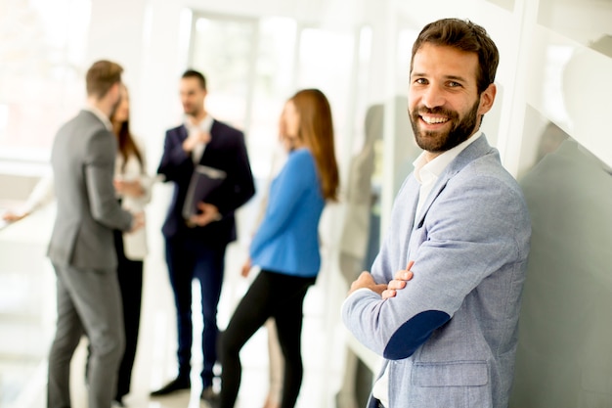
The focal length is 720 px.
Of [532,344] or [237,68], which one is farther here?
[237,68]

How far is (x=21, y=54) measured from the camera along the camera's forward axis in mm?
4152

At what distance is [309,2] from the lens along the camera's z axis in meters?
4.43

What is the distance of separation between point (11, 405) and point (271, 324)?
1.30 meters

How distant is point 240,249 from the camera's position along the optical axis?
15.3 ft

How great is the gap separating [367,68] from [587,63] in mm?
1996

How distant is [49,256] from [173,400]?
1190 millimetres

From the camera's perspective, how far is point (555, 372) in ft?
4.85

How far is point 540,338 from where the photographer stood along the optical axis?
1539mm

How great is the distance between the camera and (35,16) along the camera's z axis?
415 cm

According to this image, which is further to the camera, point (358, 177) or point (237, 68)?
point (237, 68)

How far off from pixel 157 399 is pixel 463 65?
9.45 ft

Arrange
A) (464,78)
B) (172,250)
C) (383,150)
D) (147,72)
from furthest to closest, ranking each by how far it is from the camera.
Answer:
(147,72) > (172,250) > (383,150) > (464,78)

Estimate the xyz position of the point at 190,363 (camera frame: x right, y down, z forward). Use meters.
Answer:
(-0.63, 0.86, 3.90)

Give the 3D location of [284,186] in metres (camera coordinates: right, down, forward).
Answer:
(-0.09, -0.07, 3.04)

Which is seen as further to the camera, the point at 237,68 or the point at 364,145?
the point at 237,68

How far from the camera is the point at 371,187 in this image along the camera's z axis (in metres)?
3.20

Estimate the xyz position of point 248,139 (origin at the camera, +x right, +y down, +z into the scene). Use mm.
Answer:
(-361, -407, 4535)

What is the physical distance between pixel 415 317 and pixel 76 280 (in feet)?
6.43

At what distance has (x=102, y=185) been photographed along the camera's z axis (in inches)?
110

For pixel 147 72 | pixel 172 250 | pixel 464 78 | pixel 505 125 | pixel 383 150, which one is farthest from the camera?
pixel 147 72

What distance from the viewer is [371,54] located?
3.24 m

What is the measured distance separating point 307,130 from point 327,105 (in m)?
0.16
